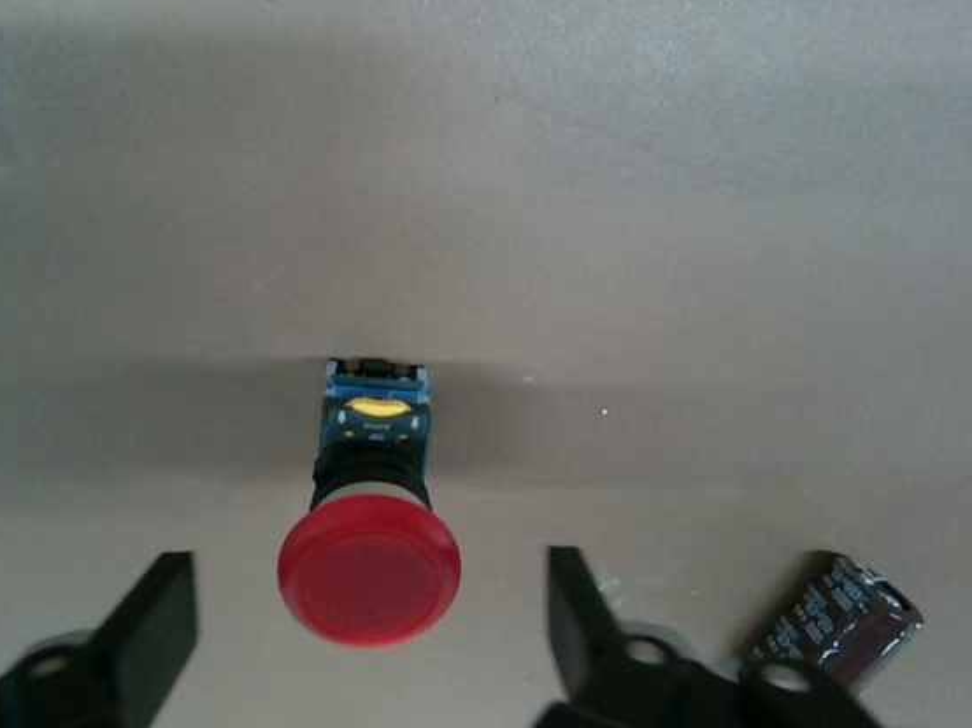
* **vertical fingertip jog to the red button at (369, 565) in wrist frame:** 1.4 cm up
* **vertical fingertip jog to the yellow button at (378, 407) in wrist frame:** 3.9 cm up
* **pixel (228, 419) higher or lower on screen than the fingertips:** higher
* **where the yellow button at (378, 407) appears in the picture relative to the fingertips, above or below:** above
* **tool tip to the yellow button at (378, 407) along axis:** 0.8 cm
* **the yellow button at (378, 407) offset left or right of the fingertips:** 0.1 cm right
